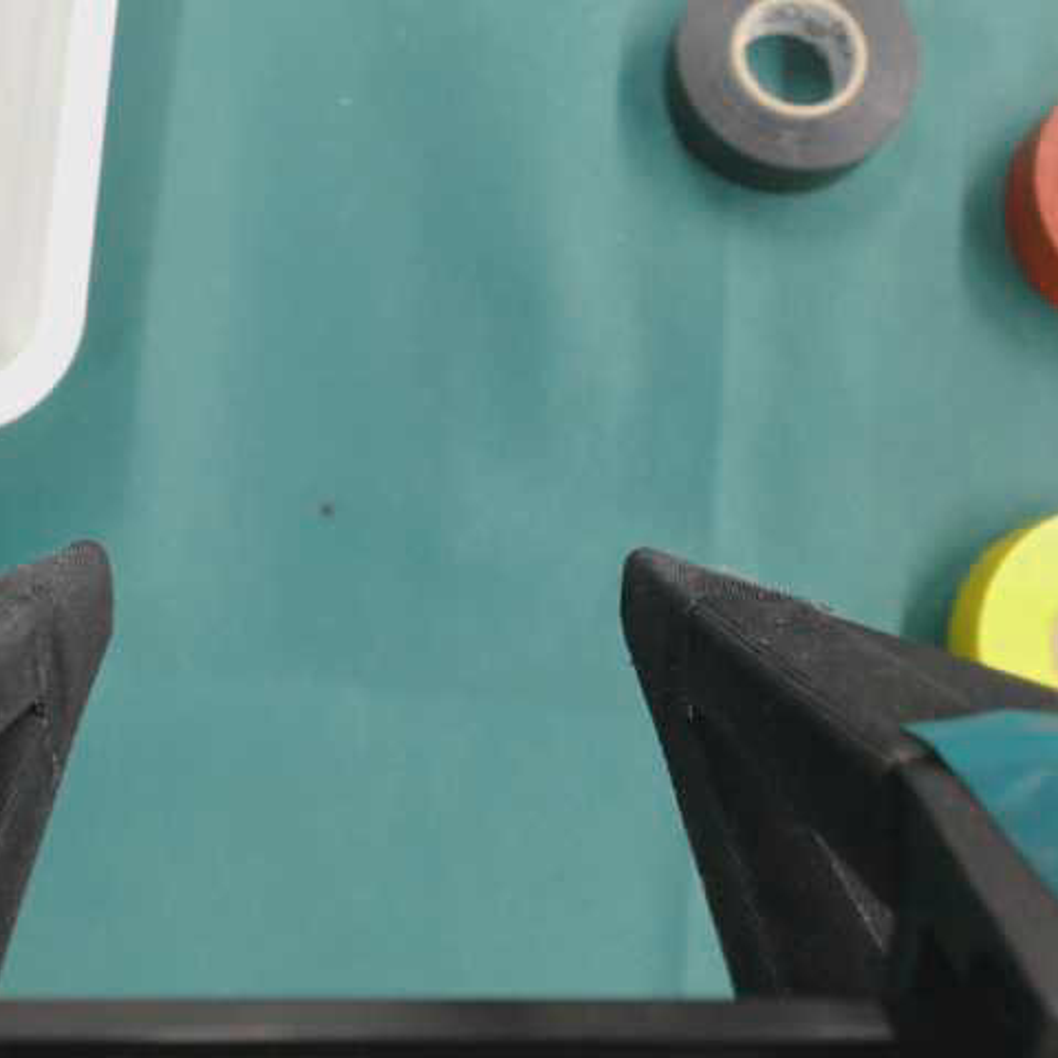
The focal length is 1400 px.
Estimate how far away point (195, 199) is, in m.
0.387
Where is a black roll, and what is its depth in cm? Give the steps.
Location: (774, 144)
Edge pixels: (671, 95), (911, 95)
Apparent size = 911 − 671 = 240 px
Real size ≈ 6.5 cm
Depth = focal length × real size ÷ apparent size = 1400 × 6.5 ÷ 240 = 37.9 cm
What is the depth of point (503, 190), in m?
0.391
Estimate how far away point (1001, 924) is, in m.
0.086
